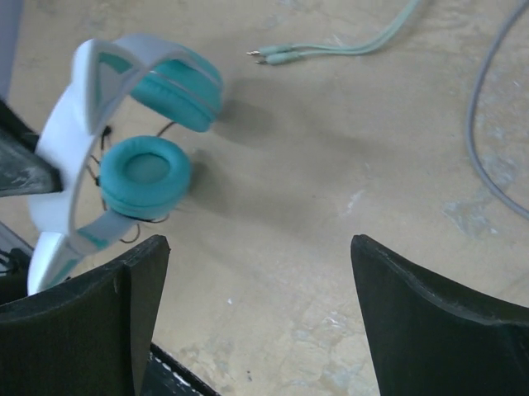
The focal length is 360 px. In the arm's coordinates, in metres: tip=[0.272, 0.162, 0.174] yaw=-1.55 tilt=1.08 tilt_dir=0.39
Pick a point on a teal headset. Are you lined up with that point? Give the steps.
Teal headset: at (145, 172)
Going straight down, the gripper lands at: (376, 234)
Gap right in the picture: about -0.197 m
Gap up in the picture: about 0.059 m
Picture right, in the arm's axes = (cos(yaw), sin(yaw)) = (cos(-1.55), sin(-1.55)) = (0.021, -1.000)
Picture up, in the arm's axes = (-sin(yaw), cos(yaw)) = (1.000, 0.021)
Move = gap right * picture right + gap up * picture up = -0.197 * (0.021, -1.000) + 0.059 * (1.000, 0.021) = (0.055, 0.198) m
Target = tip + move = (0.272, 0.162) + (0.055, 0.198) = (0.327, 0.360) m
Distance to move = sqrt(0.055^2 + 0.198^2) = 0.205 m
Lined up (within 0.02 m)? 0.205 >= 0.02, so no
